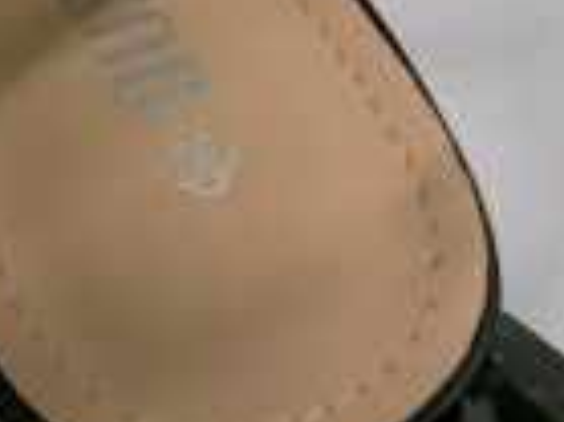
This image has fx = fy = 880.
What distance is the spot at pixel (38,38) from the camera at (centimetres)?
8.4 cm

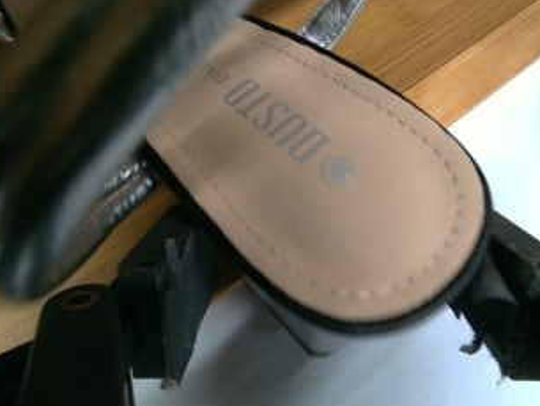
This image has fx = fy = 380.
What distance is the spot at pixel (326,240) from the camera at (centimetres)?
7.0 cm

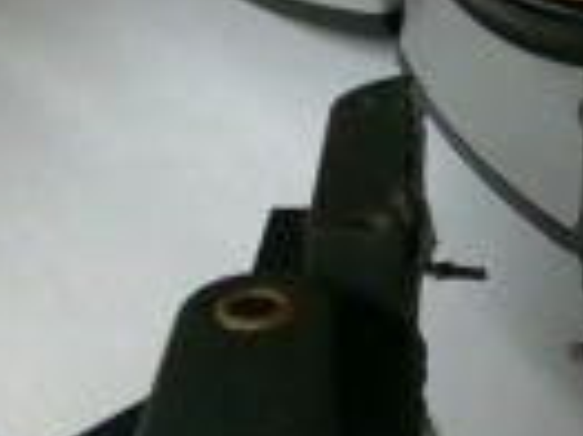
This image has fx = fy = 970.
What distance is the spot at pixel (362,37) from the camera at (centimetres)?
16.7 cm

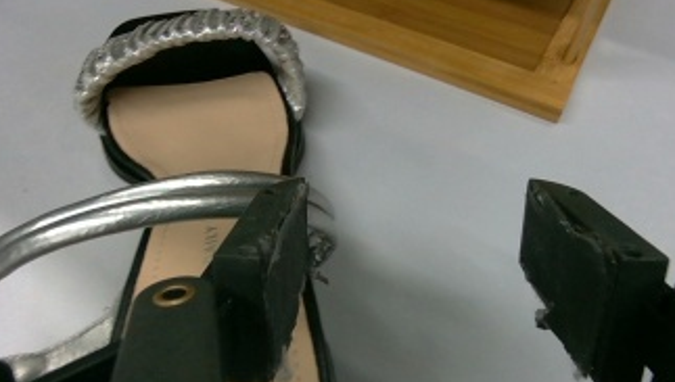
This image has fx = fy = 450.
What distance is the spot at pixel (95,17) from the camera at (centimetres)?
28.1 cm

